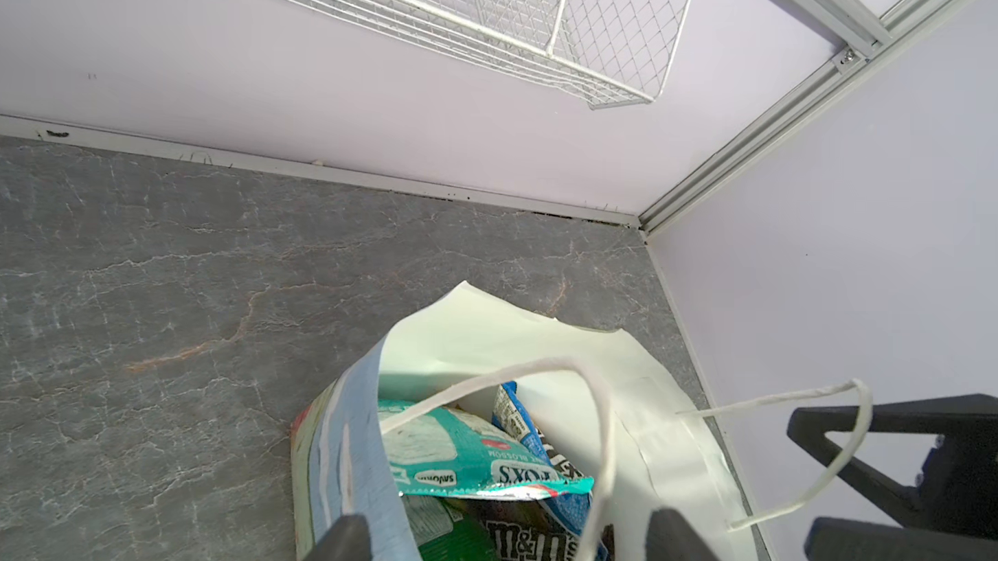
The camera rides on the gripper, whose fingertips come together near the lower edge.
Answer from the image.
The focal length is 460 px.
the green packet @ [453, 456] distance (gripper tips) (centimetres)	16.7
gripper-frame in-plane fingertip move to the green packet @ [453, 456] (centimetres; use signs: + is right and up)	-2.4, -11.0
